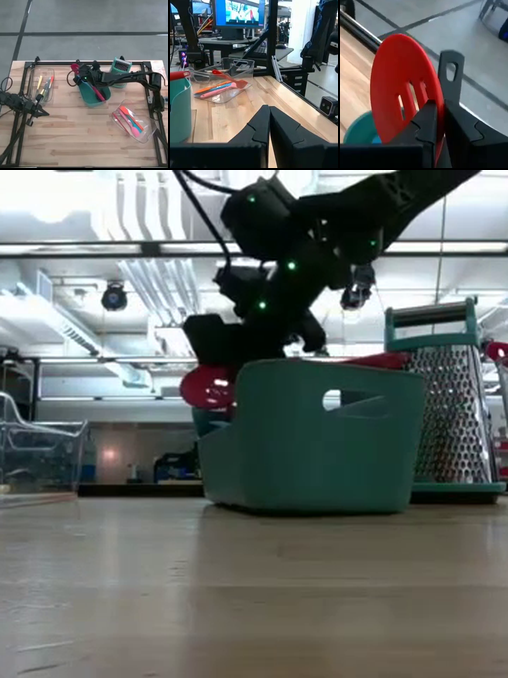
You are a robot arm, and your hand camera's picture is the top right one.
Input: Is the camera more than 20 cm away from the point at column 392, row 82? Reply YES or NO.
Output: NO.
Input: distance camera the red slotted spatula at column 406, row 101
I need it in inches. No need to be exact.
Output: I'd estimate 5 in.
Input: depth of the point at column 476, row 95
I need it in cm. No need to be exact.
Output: Roughly 160 cm.
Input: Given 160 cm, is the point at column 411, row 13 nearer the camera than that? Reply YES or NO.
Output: NO.
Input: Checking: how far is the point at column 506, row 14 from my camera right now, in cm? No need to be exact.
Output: It's 295 cm away.
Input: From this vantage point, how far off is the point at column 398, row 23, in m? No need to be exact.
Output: Its depth is about 2.05 m.
